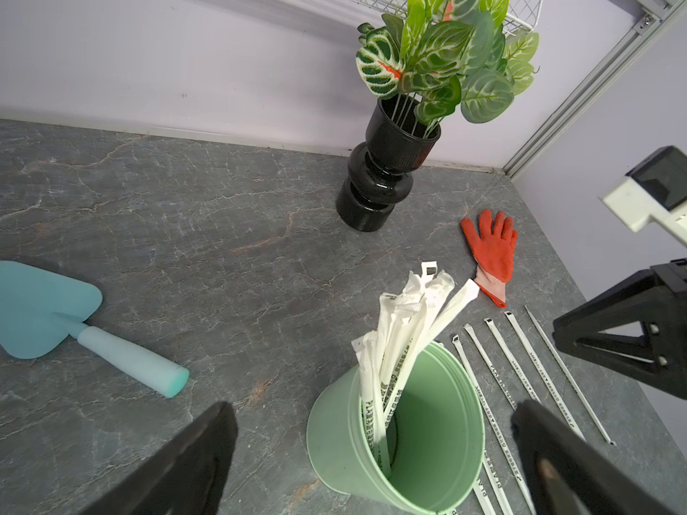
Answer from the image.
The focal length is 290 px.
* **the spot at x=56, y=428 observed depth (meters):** 0.27
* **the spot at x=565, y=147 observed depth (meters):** 0.65
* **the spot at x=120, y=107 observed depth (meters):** 0.44
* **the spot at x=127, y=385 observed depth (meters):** 0.30
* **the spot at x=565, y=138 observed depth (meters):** 0.65
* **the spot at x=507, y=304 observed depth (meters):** 0.51
